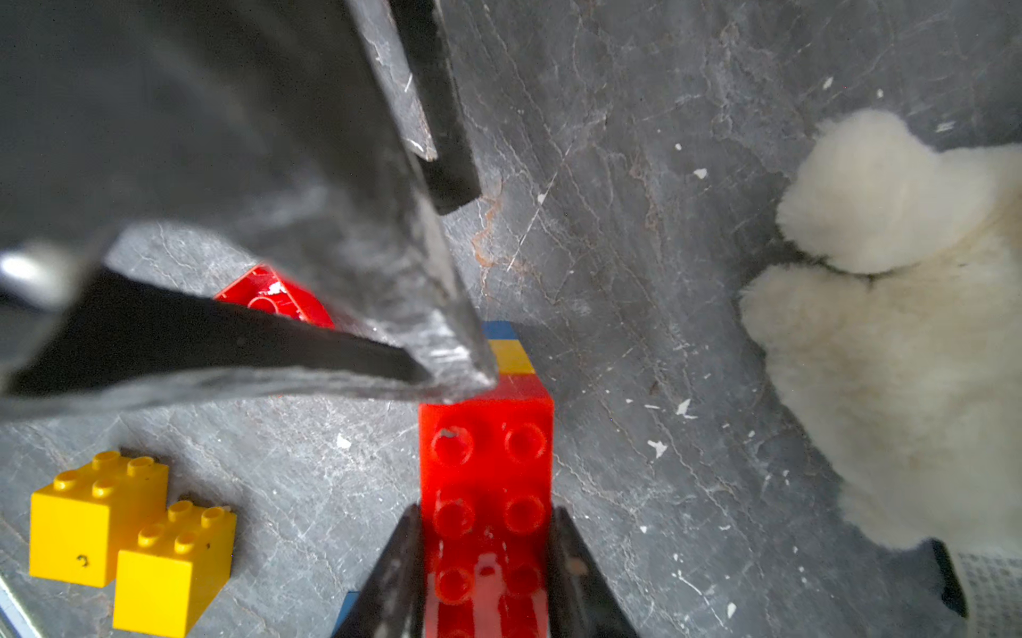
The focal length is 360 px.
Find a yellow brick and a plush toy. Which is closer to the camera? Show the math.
Yellow brick: pixel (97, 503), depth ≈ 15.3 cm
Plush toy: pixel (889, 333), depth ≈ 13.3 cm
Depths: 13.3 < 15.3
Closer: plush toy
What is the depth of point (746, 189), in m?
0.172
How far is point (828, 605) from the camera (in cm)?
21.3
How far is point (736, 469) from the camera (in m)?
0.196
